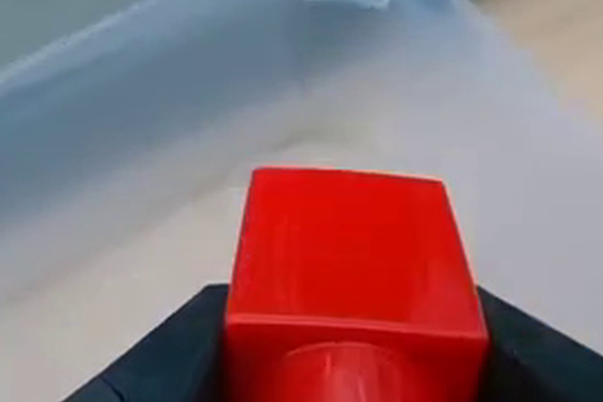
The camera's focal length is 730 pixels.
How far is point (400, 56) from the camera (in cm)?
16.9
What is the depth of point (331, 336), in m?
0.084
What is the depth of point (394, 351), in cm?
8.4
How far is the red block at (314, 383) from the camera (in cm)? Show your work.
True size ≈ 3.0 cm
Edges: (228, 383), (476, 383)
Size in pixels = 476 - 228 = 248 px
Depth = focal length × true size / size in pixels = 730 × 3.0 / 248 = 8.8 cm
